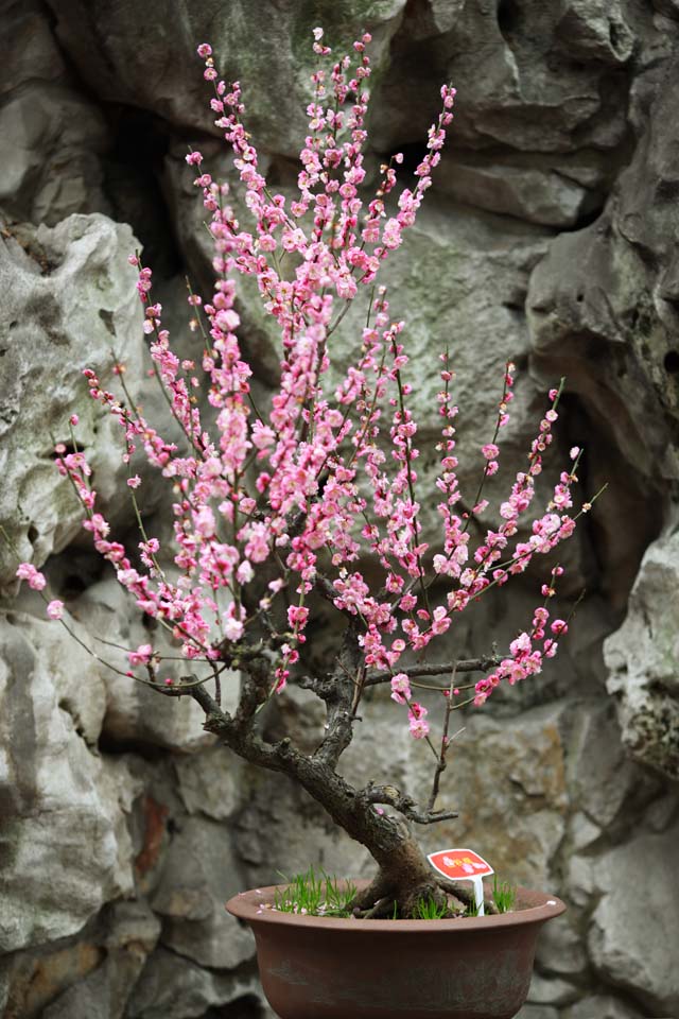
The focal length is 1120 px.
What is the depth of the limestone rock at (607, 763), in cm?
304.7
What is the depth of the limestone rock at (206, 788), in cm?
304.9
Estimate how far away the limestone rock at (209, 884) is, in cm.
292.6
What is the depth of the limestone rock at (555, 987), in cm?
294.7
